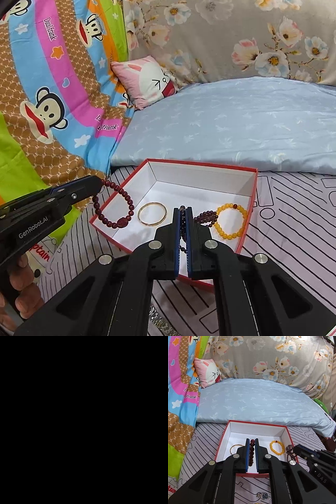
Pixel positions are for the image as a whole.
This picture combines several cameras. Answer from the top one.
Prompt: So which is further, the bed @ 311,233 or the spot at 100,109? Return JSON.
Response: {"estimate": "spot at 100,109"}

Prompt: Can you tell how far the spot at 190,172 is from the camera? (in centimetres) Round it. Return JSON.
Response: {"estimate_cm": 30}

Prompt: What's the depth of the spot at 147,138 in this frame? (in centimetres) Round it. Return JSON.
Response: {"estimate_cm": 50}

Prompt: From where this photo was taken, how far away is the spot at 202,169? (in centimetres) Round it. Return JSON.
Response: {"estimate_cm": 28}

